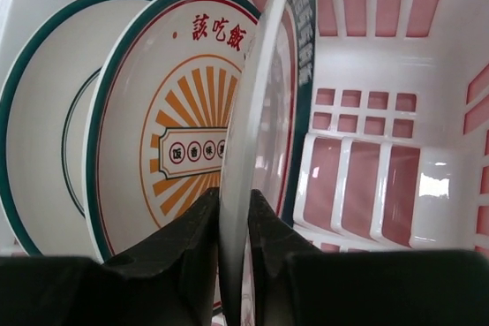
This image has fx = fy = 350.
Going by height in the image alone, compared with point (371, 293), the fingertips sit higher.
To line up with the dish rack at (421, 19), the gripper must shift right.
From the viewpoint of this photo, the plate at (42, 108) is 0.16 m away.
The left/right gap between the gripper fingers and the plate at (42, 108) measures 0.09 m to the left.
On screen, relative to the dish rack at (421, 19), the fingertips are lower.
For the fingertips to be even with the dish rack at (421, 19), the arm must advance 0.12 m.
